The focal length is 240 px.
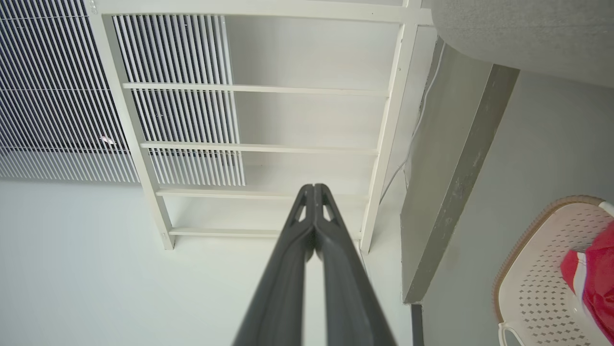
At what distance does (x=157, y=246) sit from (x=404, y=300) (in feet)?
3.475

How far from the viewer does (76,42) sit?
2.468ft

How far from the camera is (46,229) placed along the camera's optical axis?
983 millimetres

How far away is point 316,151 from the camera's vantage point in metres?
0.788

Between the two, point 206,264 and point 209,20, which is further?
point 206,264

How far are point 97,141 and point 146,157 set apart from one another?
360 millimetres

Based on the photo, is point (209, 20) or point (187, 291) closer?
point (209, 20)

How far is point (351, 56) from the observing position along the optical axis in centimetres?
87.6

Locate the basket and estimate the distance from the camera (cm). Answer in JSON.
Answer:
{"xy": [537, 274], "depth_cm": 39.1}

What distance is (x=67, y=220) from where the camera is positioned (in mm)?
999

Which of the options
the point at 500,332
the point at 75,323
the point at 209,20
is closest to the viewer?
the point at 500,332

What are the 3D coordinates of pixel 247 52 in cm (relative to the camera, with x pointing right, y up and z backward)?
(-22.0, 45.0, -87.3)

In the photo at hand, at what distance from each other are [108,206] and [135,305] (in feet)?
1.464

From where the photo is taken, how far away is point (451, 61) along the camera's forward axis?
2.260 ft

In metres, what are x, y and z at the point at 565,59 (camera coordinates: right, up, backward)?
(0.201, 0.088, -0.169)

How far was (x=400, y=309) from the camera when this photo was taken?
3.130 ft

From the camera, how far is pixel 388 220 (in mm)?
1044

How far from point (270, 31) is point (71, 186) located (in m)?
1.129
